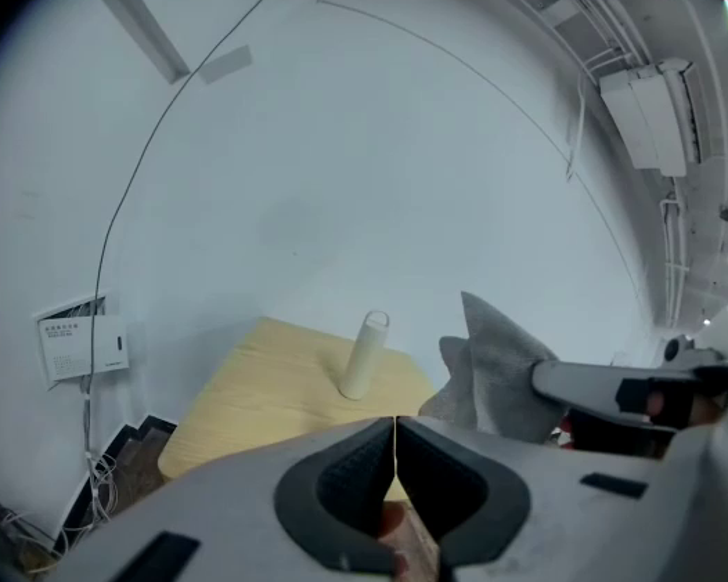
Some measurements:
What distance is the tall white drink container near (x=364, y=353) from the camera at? About 41.6 cm.
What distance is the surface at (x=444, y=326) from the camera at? About 86.1 cm.
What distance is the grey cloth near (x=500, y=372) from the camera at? About 12.8 cm.
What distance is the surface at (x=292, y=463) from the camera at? About 5.2 cm.
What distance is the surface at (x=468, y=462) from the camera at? About 4.9 cm.
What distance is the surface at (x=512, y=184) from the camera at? About 80.2 cm.
